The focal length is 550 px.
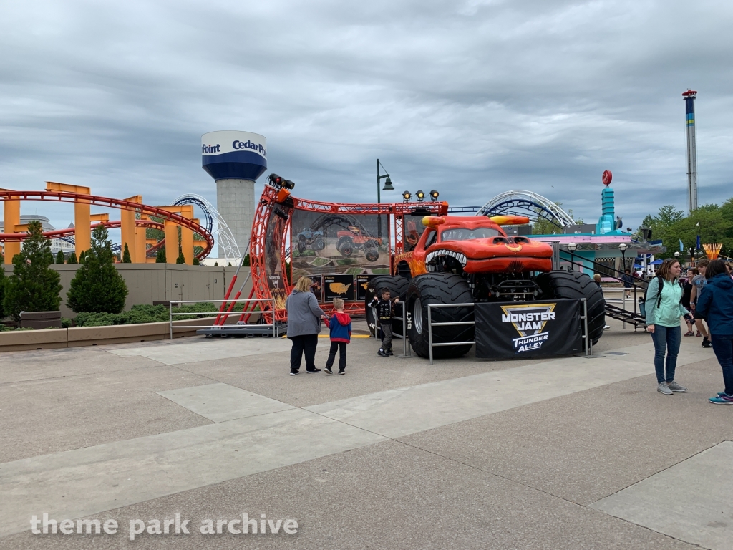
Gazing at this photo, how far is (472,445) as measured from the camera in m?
5.22

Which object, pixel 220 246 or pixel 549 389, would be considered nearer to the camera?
pixel 549 389

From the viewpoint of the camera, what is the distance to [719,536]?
3395 mm

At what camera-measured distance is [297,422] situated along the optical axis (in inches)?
240

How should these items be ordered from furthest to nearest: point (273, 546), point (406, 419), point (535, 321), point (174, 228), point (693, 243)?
point (693, 243), point (174, 228), point (535, 321), point (406, 419), point (273, 546)

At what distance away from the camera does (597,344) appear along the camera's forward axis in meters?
11.7

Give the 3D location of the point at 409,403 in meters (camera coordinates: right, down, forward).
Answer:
(0.53, 1.60, 6.88)

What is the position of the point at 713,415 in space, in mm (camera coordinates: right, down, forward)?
(3815, 1547, 6074)

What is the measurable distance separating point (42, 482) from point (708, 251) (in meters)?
43.4

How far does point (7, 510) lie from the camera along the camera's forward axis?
12.9ft

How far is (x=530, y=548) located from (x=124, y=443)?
13.2 feet

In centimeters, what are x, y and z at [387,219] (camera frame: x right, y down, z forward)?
(76, -201, 2000)

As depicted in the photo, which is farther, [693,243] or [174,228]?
[693,243]

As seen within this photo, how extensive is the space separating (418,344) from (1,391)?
22.1 feet

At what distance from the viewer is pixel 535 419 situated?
6.03 metres

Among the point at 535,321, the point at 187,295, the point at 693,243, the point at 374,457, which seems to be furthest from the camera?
the point at 693,243

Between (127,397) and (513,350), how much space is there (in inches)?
248

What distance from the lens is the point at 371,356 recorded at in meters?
11.0

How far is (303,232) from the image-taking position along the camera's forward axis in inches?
737

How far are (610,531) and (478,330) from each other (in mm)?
6253

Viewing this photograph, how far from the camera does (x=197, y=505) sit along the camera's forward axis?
13.0 ft

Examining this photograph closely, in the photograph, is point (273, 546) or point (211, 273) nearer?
point (273, 546)

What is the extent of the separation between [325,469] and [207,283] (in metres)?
23.8
